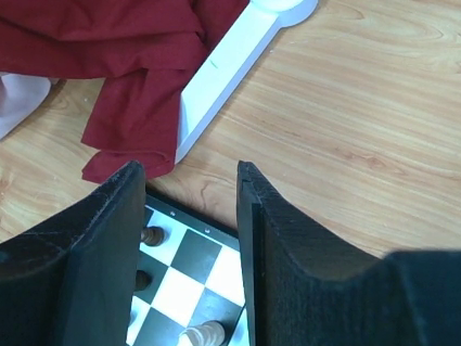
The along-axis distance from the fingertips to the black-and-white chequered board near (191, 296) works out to 3.6 centimeters.
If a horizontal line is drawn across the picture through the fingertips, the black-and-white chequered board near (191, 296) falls below it.
